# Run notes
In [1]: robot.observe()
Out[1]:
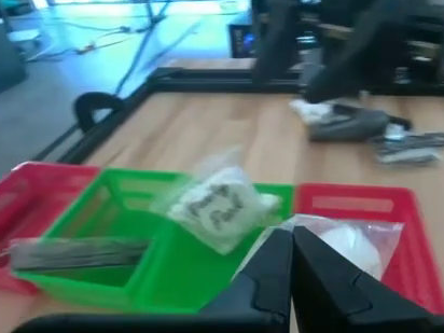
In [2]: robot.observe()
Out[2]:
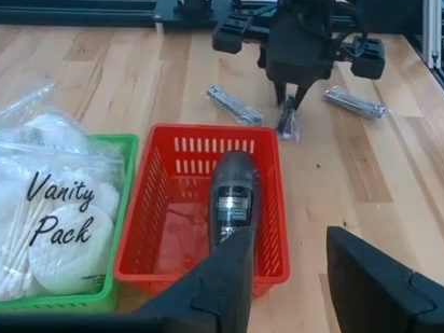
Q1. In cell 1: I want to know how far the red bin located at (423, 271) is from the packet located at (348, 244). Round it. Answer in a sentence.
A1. The distance from the red bin located at (423, 271) to the packet located at (348, 244) is 0.18 m.

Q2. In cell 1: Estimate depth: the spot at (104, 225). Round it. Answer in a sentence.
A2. The z-distance from the camera to the spot at (104, 225) is 0.41 m.

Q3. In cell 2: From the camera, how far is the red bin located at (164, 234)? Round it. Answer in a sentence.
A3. The depth at the red bin located at (164, 234) is 0.31 m.

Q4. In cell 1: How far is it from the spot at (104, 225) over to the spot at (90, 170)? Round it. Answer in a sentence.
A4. The spot at (90, 170) lies at a distance from the spot at (104, 225) of about 0.07 m.

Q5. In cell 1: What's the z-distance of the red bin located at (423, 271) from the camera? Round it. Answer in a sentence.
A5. From the lens, the red bin located at (423, 271) is about 0.26 m away.

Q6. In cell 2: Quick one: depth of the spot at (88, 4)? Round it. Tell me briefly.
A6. The depth at the spot at (88, 4) is 0.62 m.

